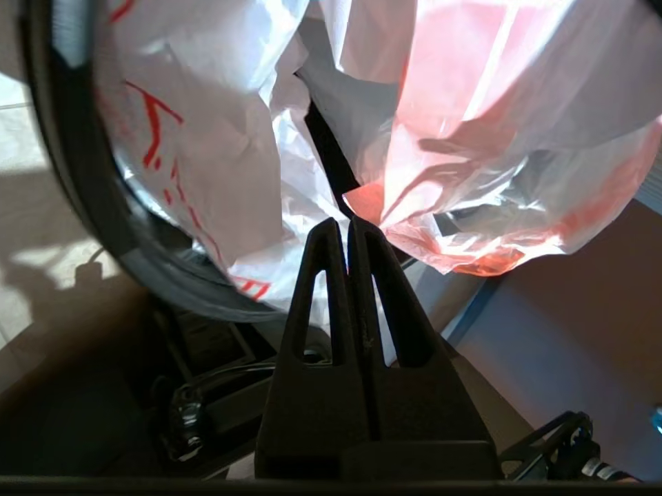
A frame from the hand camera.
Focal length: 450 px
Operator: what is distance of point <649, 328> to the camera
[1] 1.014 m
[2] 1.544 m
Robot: 1
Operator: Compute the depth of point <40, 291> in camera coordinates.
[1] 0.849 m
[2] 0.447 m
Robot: 2
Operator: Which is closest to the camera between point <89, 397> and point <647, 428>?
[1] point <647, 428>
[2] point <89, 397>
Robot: 2
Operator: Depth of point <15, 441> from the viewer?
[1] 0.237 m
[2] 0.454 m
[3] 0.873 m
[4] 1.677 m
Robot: 2
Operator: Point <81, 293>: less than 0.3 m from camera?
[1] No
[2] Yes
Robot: 1
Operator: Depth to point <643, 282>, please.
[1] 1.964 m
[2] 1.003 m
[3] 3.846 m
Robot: 2
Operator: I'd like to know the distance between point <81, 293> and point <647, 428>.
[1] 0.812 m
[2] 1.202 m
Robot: 2
